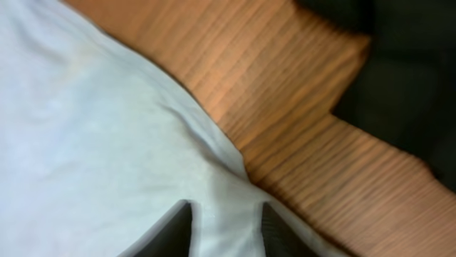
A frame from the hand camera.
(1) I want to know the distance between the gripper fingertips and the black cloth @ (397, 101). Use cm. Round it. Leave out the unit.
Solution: 14
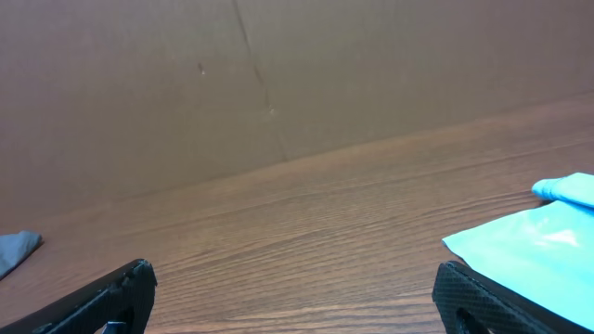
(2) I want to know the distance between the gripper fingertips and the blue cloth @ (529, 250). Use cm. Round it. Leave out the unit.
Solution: 30
